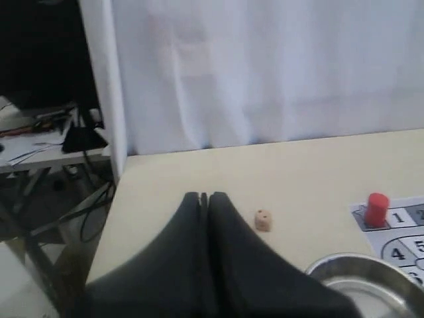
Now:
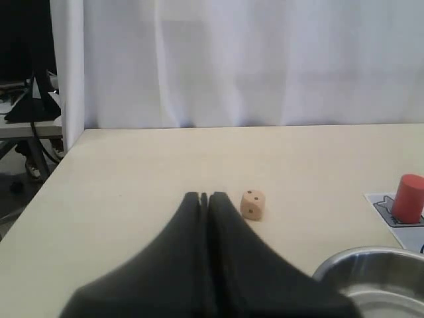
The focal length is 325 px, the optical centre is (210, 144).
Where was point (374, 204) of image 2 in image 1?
[352, 212]
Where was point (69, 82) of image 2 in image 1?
[114, 126]
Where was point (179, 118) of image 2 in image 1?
[199, 141]
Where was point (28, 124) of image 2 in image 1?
[81, 153]
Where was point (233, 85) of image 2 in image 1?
[241, 114]
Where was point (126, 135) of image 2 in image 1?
[160, 160]
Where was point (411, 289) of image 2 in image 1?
[368, 279]
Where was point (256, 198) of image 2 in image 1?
[264, 216]
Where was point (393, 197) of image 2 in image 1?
[366, 207]
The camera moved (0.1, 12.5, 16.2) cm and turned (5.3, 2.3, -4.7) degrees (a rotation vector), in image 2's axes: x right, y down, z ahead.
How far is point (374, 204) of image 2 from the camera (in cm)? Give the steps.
Match in image 1: (352, 212)
Lens distortion: small
Without the rotation = (352, 212) rotated by (-5.3, -2.3, 4.7) degrees = (333, 254)
Disparity in y = 254 - 204 = 50 px
Pixels from centre = 254 - 144 = 110 px
Depth = (focal length * move down - pixels from centre * move ahead) / disparity = (325 * 12.5 - 110 * 16.2) / 50 = (4062.5 - 1782) / 50 = 2280.5 / 50 = 45.6 cm
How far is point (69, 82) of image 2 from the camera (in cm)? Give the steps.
Match in image 1: (114, 126)
Lens distortion: small
Without the rotation = (114, 126) rotated by (-5.3, -2.3, 4.7) degrees = (100, 148)
Disparity in y = 148 - 82 = 66 px
Pixels from centre = 148 - 144 = 4 px
Depth = (focal length * move down - pixels from centre * move ahead) / disparity = (325 * 12.5 - 4 * 16.2) / 66 = (4062.5 - 64.8) / 66 = 3997.7 / 66 = 60.6 cm
